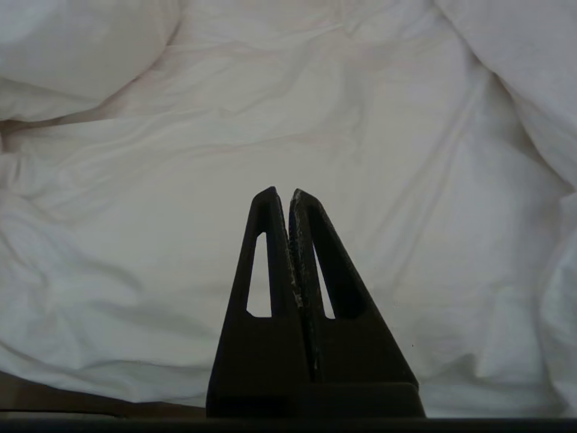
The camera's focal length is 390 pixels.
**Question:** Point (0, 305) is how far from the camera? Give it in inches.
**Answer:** 11.8 inches

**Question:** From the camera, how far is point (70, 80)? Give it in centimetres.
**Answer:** 40.7 centimetres

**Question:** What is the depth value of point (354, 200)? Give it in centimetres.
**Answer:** 36.4 centimetres

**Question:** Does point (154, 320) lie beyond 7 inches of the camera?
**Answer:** yes

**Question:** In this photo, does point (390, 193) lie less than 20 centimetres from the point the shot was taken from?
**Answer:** no

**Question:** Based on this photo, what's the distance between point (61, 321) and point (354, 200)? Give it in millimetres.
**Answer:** 276 millimetres

